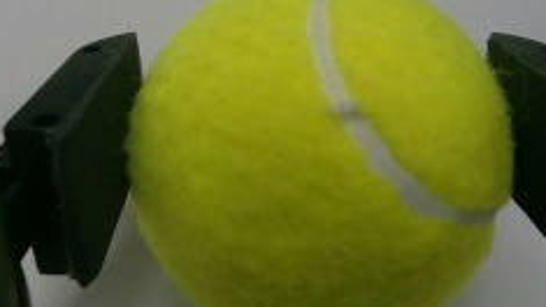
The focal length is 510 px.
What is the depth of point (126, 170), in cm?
9.4
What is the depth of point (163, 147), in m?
0.080
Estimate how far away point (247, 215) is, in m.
0.072
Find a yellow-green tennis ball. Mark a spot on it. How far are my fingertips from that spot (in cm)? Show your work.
Where the fingertips would meet: pixel (300, 90), depth ≈ 10.8 cm
Yellow-green tennis ball: pixel (321, 138), depth ≈ 7.0 cm
Ahead = object depth − fingertip depth = 7.0 − 10.8 = -3.8 cm
Right of the fingertips ≈ 0.1 cm
Down from the fingertips ≈ 0.8 cm
Total distance = √(ahead² + right² + down²) = √((-3.8)² + 0.1² + 0.8²) = 3.9 cm
